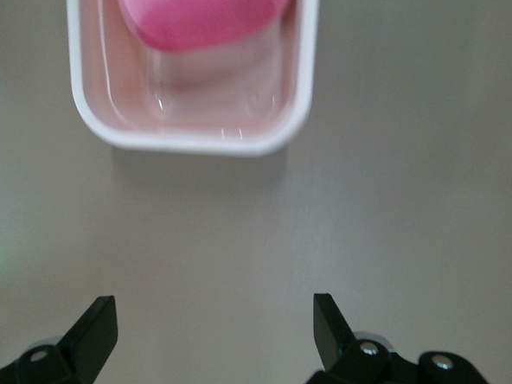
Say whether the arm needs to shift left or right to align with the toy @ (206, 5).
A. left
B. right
A
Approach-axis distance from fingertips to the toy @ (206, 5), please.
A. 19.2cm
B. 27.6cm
A
